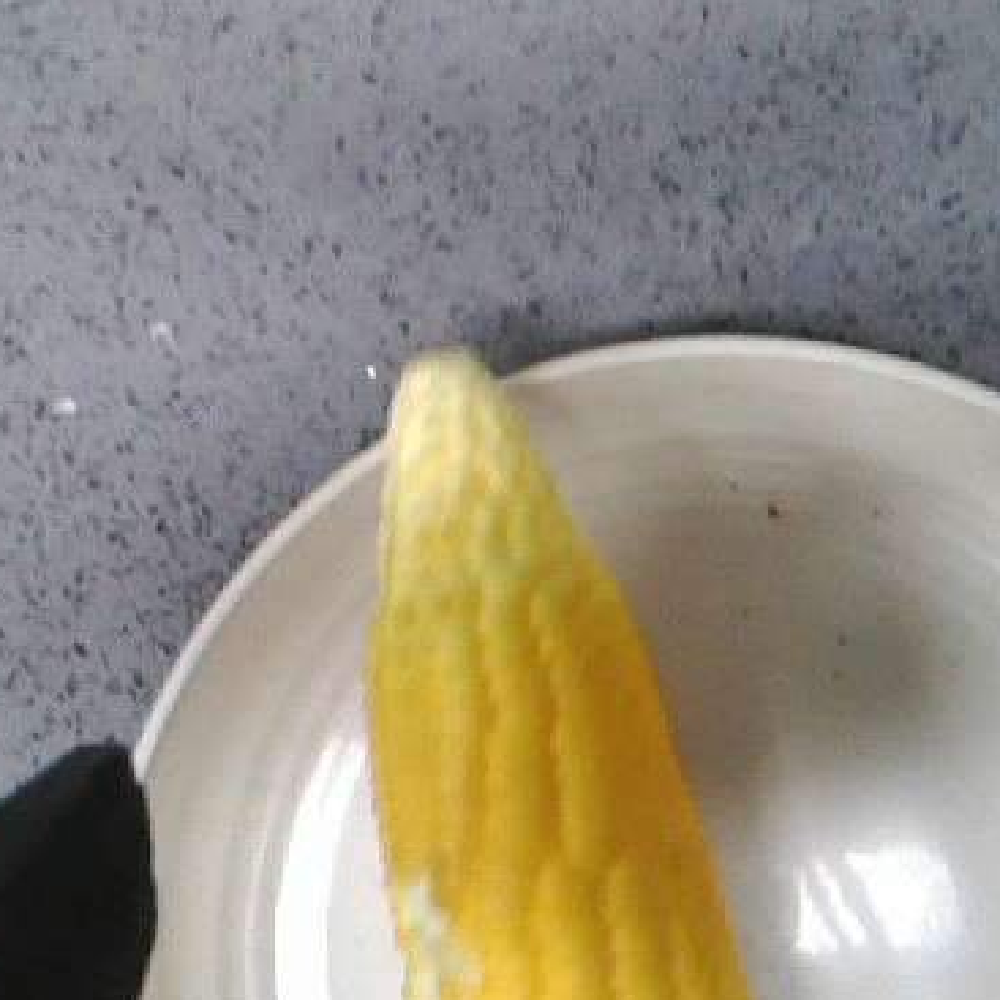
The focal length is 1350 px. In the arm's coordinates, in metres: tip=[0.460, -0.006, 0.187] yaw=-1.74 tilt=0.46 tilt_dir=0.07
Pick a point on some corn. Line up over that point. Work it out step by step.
Corn: pixel (576, 998)
Spot straight below the gripper: (618, 740)
Offset right in the picture ≈ -0.005 m
Offset up in the picture ≈ -0.030 m
Picture right, in the arm's axes = (cos(yaw), sin(yaw)) = (cos(-1.74), sin(-1.74)) = (-0.168, -0.986)
Picture up, in the arm's axes = (-sin(yaw), cos(yaw)) = (0.986, -0.168)
Move = offset right × picture right + offset up × picture up = -0.005 × (-0.168, -0.986) + (-0.030) × (0.986, -0.168) = (-0.029, 0.010) m
Target = tip + move = (0.460, -0.006) + (-0.029, 0.010) = (0.431, 0.004) m
Distance to move = √((-0.029)² + 0.010²) = 0.031 m
Lined up already (within 0.02 m)? 0.031 ≥ 0.02, so no
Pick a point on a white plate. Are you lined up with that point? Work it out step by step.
White plate: pixel (878, 565)
Spot straight below the gripper: (618, 740)
Offset right in the picture ≈ 0.040 m
Offset up in the picture ≈ 0.023 m
Picture right, in the arm's axes = (cos(yaw), sin(yaw)) = (cos(-1.74), sin(-1.74)) = (-0.168, -0.986)
Picture up, in the arm's axes = (-sin(yaw), cos(yaw)) = (0.986, -0.168)
Move = offset right × picture right + offset up × picture up = 0.040 × (-0.168, -0.986) + 0.023 × (0.986, -0.168) = (0.016, -0.043) m
Target = tip + move = (0.460, -0.006) + (0.016, -0.043) = (0.476, -0.049) m
Distance to move = √(0.016² + (-0.043)²) = 0.046 m
Lined up (within 0.02 m)? 0.046 ≥ 0.02, so no
